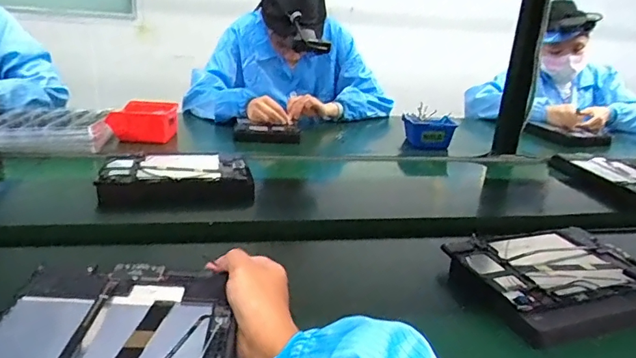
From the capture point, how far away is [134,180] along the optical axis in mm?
748

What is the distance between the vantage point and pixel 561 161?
107.2 centimetres

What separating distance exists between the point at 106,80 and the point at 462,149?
1.54 meters

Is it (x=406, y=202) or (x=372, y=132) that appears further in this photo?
(x=372, y=132)

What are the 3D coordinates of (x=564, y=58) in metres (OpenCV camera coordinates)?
(0.705, -0.345, 1.355)

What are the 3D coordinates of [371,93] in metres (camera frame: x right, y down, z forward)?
(0.150, -0.239, 1.324)

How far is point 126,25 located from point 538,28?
5.393ft

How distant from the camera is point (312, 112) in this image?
1187mm

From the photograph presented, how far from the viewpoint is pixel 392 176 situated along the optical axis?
3.842 ft

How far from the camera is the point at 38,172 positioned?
890 millimetres

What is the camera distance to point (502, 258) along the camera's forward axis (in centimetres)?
60.2

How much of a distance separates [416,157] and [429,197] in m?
0.11

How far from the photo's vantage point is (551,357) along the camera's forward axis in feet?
1.56

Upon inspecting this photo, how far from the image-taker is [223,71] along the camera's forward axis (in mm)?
1290

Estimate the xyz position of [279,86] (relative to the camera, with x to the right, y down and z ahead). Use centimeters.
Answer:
(-10.6, -25.7, 132.1)

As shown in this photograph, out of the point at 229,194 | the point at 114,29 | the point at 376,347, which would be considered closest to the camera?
the point at 376,347

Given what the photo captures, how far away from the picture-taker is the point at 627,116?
154.2 centimetres

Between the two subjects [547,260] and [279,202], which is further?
[279,202]

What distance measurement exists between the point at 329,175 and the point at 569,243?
613 mm

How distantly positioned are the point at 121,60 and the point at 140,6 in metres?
0.26

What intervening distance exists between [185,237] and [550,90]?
1.25 metres

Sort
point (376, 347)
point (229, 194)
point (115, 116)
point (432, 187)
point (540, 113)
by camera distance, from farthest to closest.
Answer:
point (540, 113)
point (432, 187)
point (115, 116)
point (229, 194)
point (376, 347)
